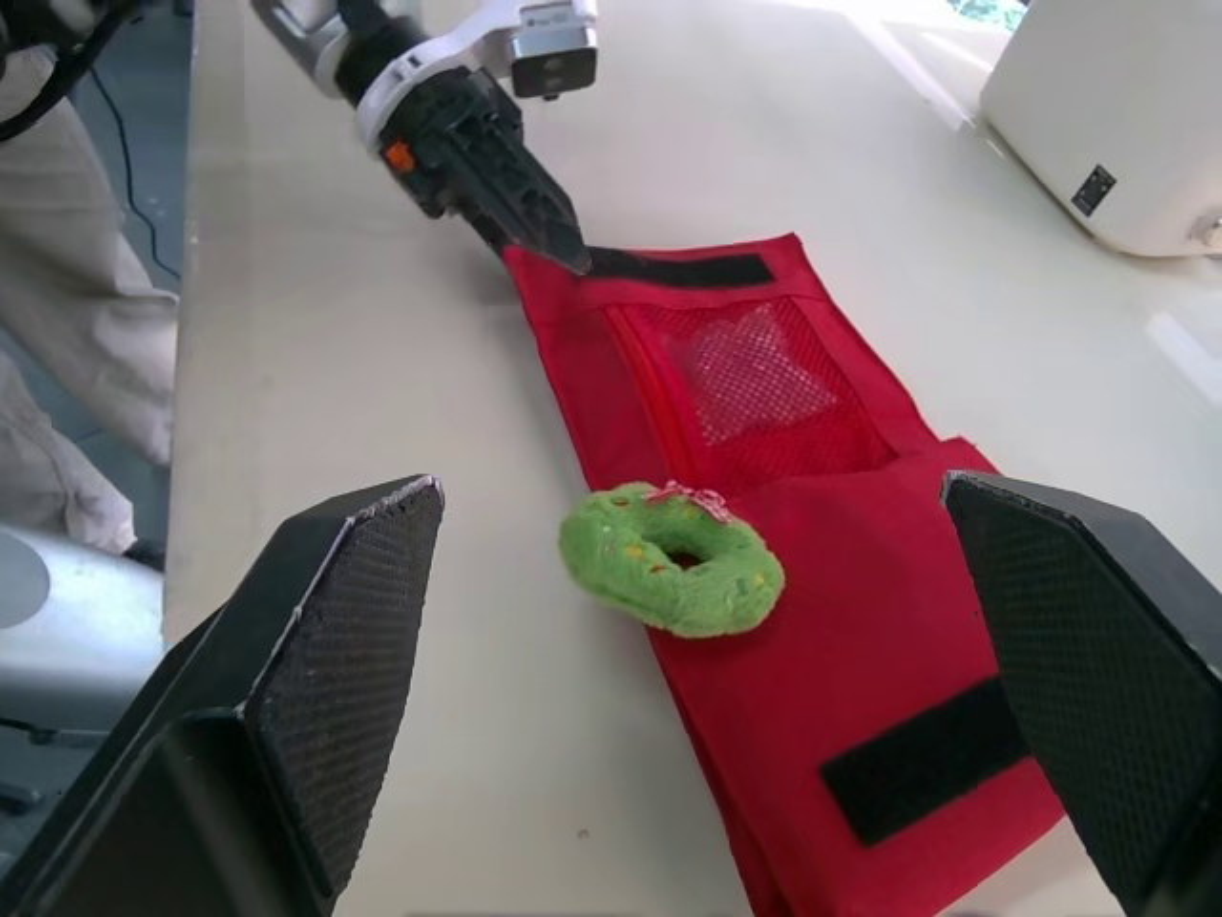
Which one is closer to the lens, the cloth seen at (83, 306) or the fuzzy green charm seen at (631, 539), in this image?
fuzzy green charm
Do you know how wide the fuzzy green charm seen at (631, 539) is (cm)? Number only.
7.6
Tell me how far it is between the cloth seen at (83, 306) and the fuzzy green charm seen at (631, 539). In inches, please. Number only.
34.1
